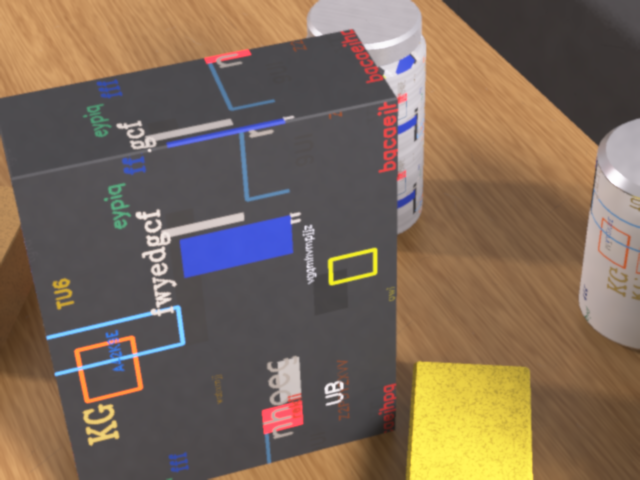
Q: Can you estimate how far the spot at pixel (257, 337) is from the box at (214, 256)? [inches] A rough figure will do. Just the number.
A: 2
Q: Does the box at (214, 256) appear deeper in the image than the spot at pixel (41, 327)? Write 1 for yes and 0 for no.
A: 0
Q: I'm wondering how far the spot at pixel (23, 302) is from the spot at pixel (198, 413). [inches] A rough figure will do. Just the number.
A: 7
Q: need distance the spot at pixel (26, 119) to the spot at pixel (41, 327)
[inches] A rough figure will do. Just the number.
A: 9
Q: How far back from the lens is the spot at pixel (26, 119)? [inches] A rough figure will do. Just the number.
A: 22
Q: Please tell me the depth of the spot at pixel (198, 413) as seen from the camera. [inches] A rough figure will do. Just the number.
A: 26
